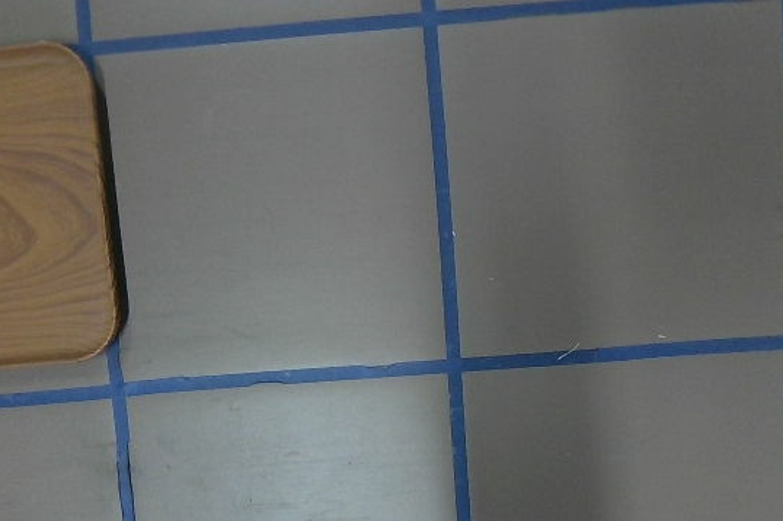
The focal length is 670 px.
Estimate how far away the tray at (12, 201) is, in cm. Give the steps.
True span ≈ 22.0 cm
Opposite edges: (7, 48), (34, 363)
Apparent span = √((34 − 7)² + (363 − 48)²) = 316 px
Depth = focal length × true span / apparent span = 670 × 22.0 / 316 = 46.6 cm
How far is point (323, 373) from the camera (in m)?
0.477
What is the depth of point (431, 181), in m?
0.468
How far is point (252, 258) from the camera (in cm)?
47.5
